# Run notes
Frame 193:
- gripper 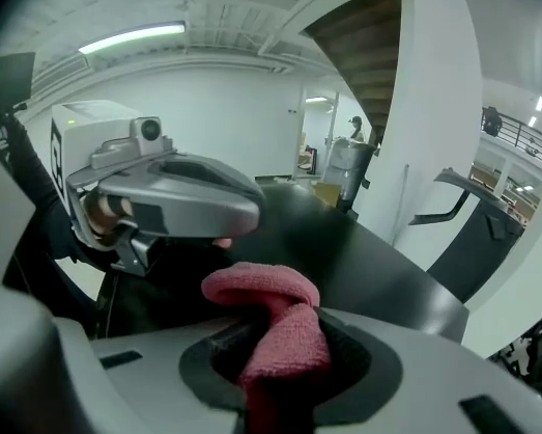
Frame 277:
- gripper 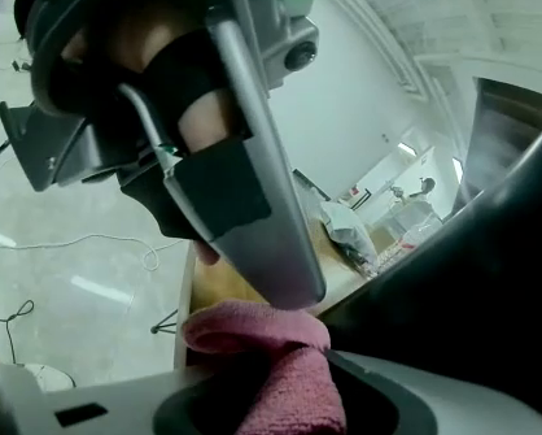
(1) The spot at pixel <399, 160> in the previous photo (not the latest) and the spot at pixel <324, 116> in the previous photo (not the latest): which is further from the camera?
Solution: The spot at pixel <324, 116> in the previous photo (not the latest) is further.
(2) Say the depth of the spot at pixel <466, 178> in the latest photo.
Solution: 1.86 m from the camera.
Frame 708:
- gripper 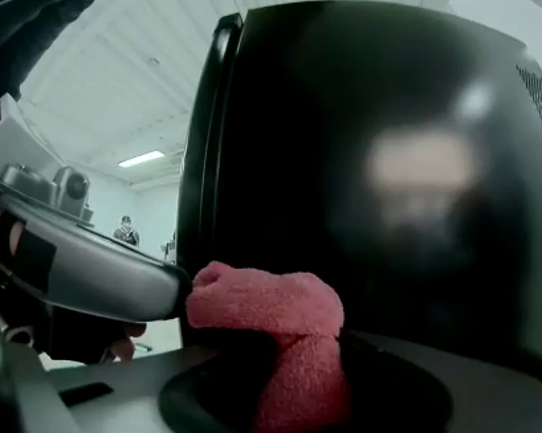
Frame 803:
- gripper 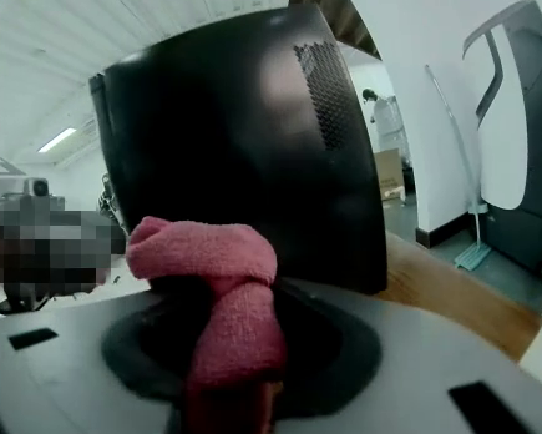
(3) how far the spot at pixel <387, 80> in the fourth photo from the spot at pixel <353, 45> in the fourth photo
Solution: Around 1.71 m, point to point.
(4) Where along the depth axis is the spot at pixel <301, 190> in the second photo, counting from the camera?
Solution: That's 2.98 m.
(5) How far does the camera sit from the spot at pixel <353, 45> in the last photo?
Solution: That's 1.88 m.
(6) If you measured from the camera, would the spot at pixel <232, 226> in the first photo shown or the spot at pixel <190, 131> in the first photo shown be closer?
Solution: It looks like the spot at pixel <232, 226> in the first photo shown is nearer.
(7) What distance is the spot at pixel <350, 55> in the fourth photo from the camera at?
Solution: About 2.84 m.
